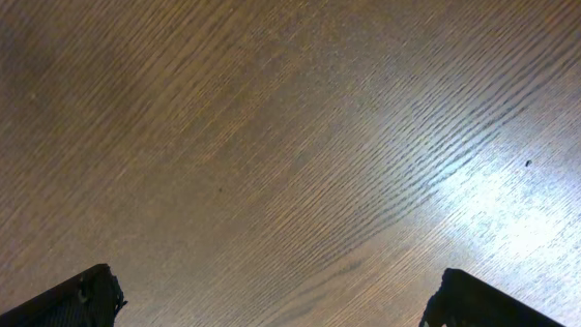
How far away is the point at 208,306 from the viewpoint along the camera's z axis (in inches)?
9.67

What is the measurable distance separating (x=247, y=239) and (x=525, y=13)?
233 mm

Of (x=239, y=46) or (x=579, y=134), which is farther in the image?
(x=579, y=134)

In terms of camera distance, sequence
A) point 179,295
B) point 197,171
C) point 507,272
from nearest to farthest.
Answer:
point 197,171 < point 179,295 < point 507,272

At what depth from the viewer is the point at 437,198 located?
24.3cm

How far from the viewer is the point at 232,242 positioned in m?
0.234

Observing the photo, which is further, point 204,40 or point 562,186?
point 562,186

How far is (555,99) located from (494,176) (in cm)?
6.4

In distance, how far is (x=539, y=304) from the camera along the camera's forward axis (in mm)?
278

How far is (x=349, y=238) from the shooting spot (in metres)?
0.244

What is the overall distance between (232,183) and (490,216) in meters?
0.189

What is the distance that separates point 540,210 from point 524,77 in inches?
3.98

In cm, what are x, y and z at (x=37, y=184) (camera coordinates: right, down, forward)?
(-16.3, 1.4, 20.8)

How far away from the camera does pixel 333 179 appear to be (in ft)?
0.756

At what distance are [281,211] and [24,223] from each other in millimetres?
171

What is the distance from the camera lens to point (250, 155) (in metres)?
0.219

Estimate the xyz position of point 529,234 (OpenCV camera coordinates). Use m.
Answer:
(0.180, 0.054, 0.260)

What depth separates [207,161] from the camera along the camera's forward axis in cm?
21.7

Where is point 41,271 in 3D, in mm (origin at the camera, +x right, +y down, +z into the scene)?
(-172, 75, 224)

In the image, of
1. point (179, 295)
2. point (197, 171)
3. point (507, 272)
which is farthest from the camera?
point (507, 272)

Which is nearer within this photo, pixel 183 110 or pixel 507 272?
pixel 183 110

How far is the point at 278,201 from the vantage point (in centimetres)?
23.0

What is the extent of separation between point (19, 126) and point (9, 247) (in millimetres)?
85
